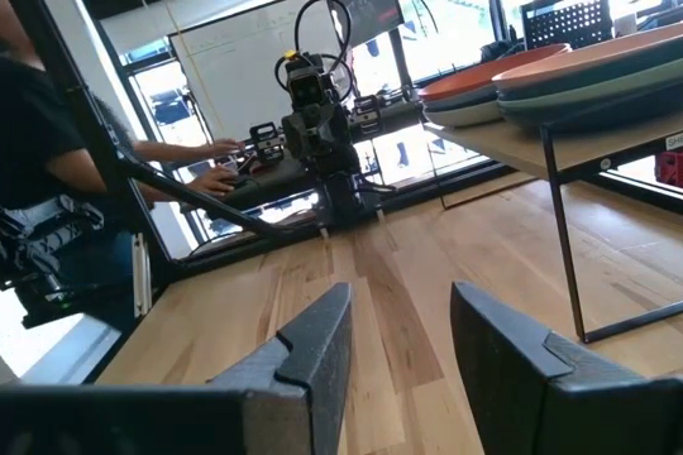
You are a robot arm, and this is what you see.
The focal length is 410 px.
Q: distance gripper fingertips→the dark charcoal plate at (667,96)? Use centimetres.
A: 30.2 cm
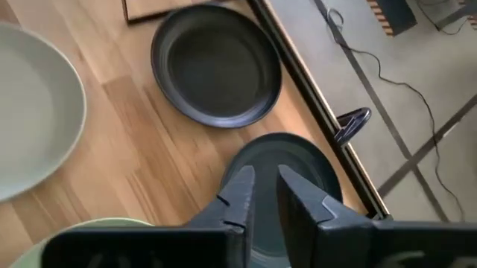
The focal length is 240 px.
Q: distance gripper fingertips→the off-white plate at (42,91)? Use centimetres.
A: 30.6 cm
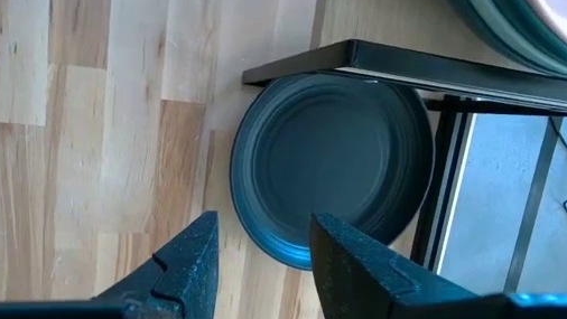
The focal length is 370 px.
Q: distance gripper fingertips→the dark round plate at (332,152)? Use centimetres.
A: 25.0 cm
